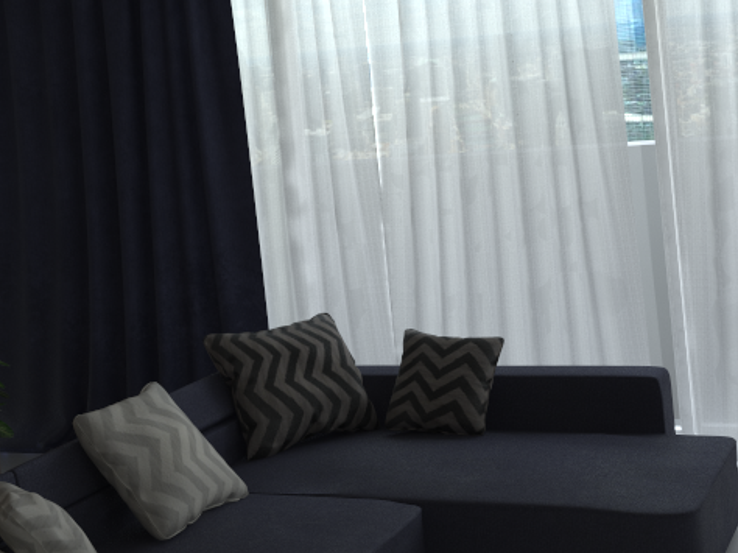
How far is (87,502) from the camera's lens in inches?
171

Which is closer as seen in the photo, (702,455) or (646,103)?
(702,455)

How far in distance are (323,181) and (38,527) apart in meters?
2.77

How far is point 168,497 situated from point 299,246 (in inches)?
82.2

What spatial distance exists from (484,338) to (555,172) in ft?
2.82

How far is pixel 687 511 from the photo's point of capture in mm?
4197

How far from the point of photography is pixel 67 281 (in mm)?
6657

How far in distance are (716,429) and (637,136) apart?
1.20m

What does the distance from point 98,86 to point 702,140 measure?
9.28ft

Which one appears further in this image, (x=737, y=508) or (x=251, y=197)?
(x=251, y=197)

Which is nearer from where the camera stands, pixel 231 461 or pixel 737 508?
pixel 737 508

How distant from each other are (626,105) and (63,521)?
2963 mm

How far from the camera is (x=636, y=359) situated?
569 cm

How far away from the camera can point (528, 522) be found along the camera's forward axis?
438cm

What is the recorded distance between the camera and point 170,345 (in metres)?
6.47

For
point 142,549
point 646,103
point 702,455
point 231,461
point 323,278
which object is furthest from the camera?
point 323,278

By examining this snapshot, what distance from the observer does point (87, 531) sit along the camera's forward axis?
14.2 feet

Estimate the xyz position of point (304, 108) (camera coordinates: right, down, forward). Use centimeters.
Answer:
(-29, -75, 614)

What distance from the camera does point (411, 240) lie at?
5999 mm

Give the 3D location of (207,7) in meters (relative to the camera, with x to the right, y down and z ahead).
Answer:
(-0.74, -1.22, 6.18)

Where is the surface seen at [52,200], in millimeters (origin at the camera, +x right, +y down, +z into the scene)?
(-1530, -369, 6656)

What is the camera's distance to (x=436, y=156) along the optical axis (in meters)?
5.88

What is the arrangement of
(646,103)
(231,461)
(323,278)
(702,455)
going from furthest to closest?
(323,278)
(646,103)
(231,461)
(702,455)
